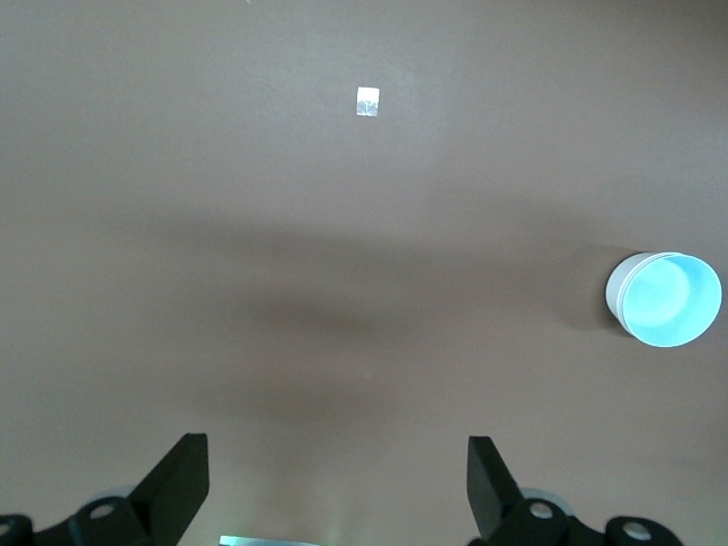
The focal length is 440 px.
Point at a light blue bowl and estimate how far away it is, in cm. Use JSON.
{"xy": [671, 298], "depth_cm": 59.1}
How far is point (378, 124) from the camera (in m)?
0.515
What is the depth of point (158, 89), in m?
0.485
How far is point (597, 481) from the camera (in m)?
0.689
